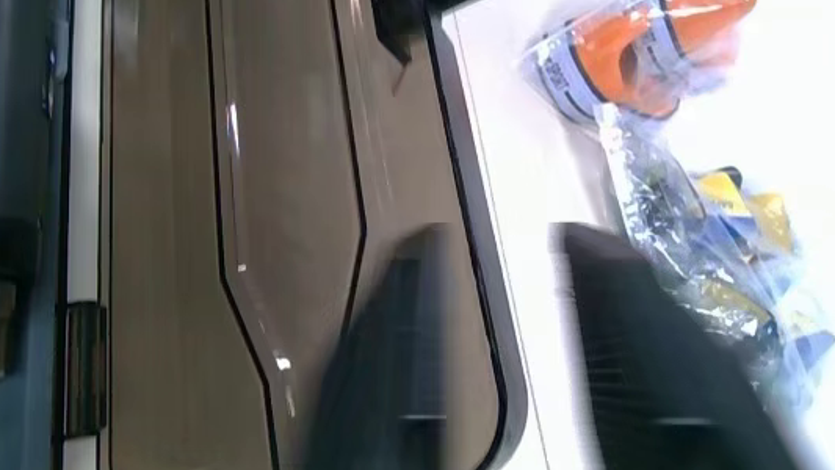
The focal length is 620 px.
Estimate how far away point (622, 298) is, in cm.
7.5
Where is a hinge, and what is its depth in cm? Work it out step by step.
Position in the image: (85, 315)
Edge pixels: (85, 435), (87, 301)
Apparent size = √((87 − 85)² + (435 − 301)²) = 134 px
Physical size ≈ 2.8 cm
Distance = focal length × physical size / apparent size = 620 × 2.8 / 134 = 13.0 cm
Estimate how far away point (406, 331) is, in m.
0.07
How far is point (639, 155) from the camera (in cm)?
38.2
